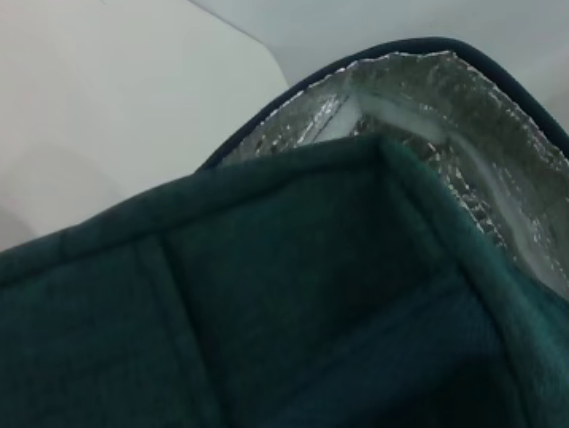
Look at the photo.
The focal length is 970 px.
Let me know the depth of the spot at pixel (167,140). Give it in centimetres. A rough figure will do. about 55 cm
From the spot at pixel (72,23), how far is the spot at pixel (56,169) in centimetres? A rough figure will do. about 11 cm
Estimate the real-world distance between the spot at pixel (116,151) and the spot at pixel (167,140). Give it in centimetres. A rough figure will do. about 7 cm
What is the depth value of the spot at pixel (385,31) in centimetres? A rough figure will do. about 90 cm
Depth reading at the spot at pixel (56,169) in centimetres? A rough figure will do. about 42 cm
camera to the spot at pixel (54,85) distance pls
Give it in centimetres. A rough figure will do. about 46 cm
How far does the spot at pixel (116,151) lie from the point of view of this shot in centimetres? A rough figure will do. about 48 cm
